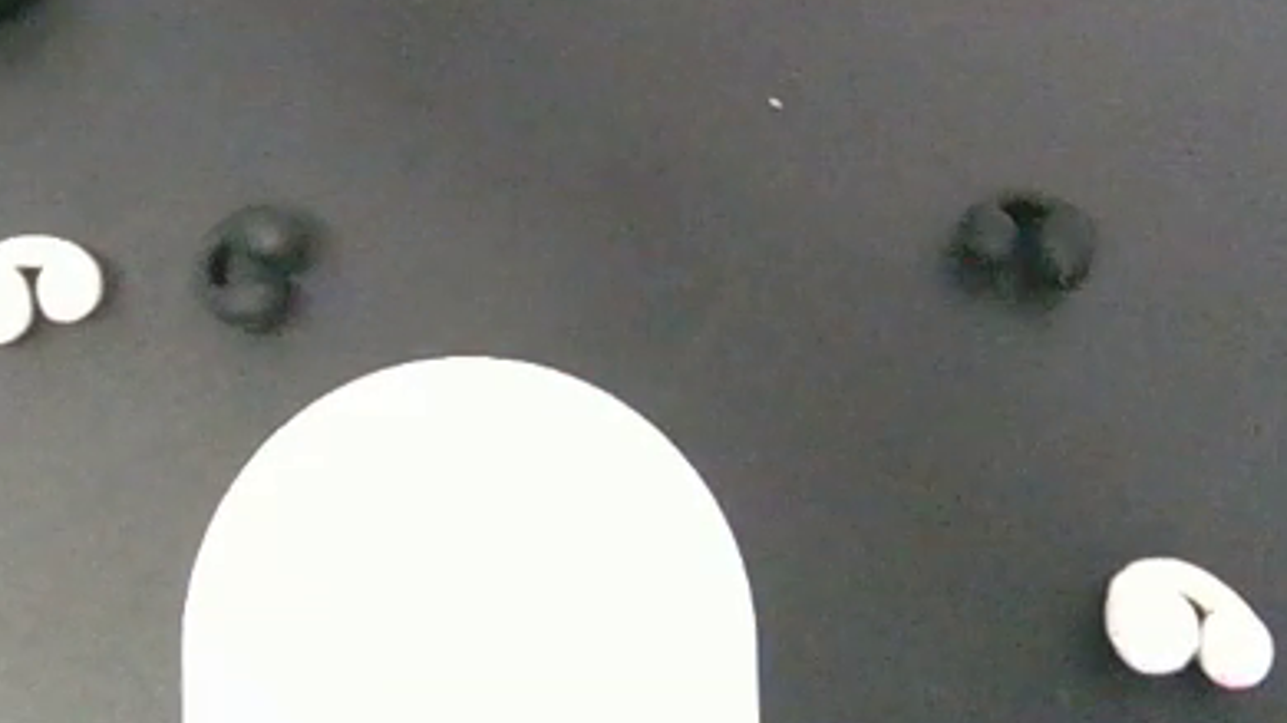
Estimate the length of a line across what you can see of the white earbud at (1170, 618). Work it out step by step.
Actual size ≈ 2.9 cm
Endpoints: (1107, 608), (1267, 634)
Apparent size = √((1267 − 1107)² + (634 − 608)²) = 162 px
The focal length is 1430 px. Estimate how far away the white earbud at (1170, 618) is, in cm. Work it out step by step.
Distance = focal length × actual size ÷ apparent size = 1430 × 2.9 ÷ 162 = 25.6 cm
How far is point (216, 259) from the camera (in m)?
0.300
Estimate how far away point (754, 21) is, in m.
0.332
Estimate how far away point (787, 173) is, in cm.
31.4
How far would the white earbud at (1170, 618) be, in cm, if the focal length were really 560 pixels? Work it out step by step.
Distance = focal length × actual size ÷ apparent size = 560 × 2.9 ÷ 162 = 10.0 cm
